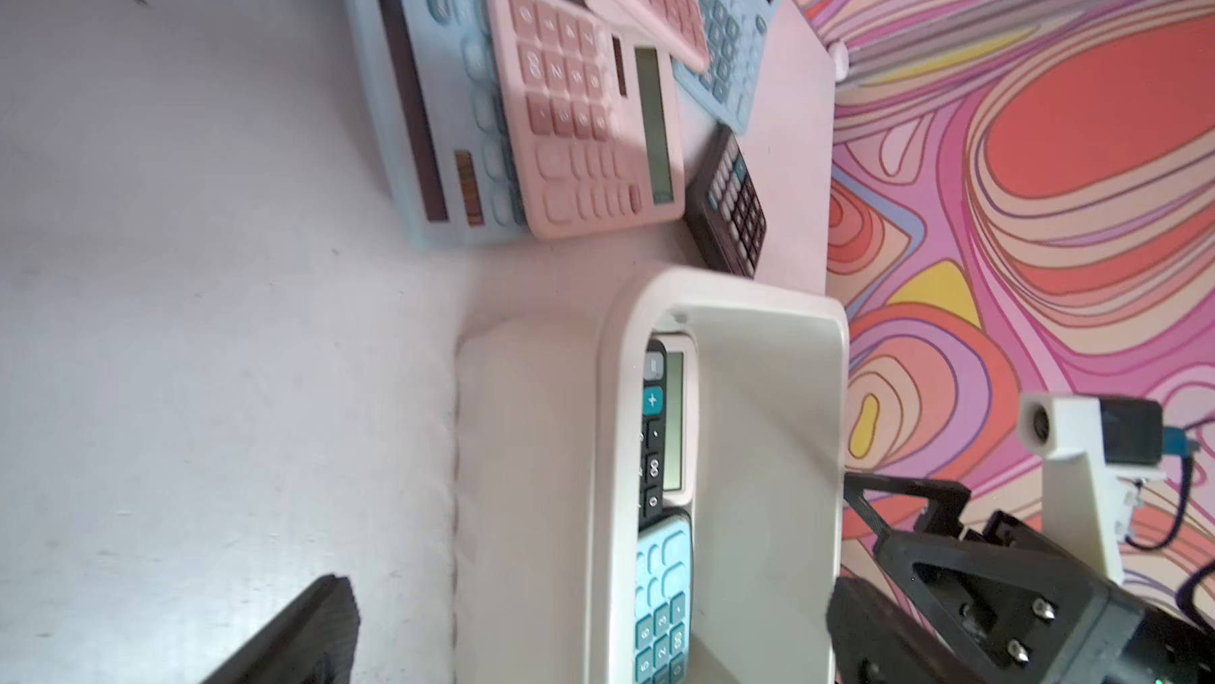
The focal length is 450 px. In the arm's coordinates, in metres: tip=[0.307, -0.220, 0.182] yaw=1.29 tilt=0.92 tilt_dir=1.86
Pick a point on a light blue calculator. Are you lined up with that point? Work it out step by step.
Light blue calculator: pixel (661, 651)
Spot straight below the gripper: (345, 460)
Offset right in the image ≈ 0.177 m
Offset up in the image ≈ -0.149 m
Image right, in the arm's axes = (cos(yaw), sin(yaw)) = (cos(1.29), sin(1.29)) = (0.277, 0.961)
Image up, in the arm's axes = (-sin(yaw), cos(yaw)) = (-0.961, 0.277)
Move = offset right × image right + offset up × image up = 0.177 × (0.277, 0.961) + (-0.149) × (-0.961, 0.277) = (0.192, 0.129) m
New position = tip + move = (0.307, -0.220) + (0.192, 0.129) = (0.499, -0.091) m
Length of the move = √(0.192² + 0.129²) = 0.231 m
Lined up (within 0.02 m)? 0.231 ≥ 0.02, so no
